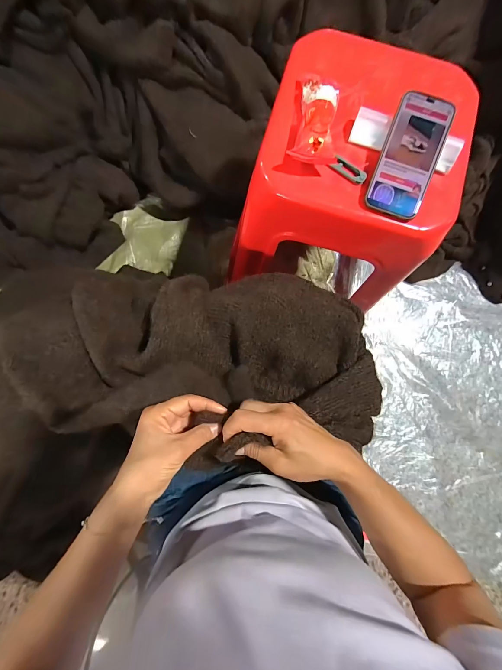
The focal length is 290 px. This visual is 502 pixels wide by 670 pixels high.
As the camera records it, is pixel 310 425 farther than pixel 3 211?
No

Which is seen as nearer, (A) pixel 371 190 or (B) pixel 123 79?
(A) pixel 371 190

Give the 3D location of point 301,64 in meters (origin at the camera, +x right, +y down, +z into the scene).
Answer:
(0.076, -0.409, 0.436)

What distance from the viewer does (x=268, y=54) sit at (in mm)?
650

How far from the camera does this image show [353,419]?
40.7 centimetres

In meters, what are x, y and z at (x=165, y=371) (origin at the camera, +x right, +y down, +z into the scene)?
(-0.115, 0.049, 0.389)

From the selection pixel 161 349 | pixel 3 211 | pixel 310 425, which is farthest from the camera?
pixel 3 211

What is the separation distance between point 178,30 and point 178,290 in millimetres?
672

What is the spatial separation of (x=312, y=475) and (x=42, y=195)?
0.881m

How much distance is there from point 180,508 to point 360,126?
0.628 meters

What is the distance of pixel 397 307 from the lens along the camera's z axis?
2.980ft

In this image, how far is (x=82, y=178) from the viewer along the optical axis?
75.7cm

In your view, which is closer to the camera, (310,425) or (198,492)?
(310,425)

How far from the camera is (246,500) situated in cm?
37.3

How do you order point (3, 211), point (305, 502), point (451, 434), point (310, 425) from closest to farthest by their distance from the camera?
1. point (310, 425)
2. point (305, 502)
3. point (3, 211)
4. point (451, 434)

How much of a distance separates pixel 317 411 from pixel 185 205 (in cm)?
73.7

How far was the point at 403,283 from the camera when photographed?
928 millimetres

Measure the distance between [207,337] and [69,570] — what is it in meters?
0.292

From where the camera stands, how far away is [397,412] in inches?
34.13

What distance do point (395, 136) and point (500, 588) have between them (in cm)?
117.8

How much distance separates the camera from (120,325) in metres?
0.505

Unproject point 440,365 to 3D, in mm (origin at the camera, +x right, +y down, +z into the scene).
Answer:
(590, 93, 895)

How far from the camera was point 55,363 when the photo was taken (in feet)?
1.472
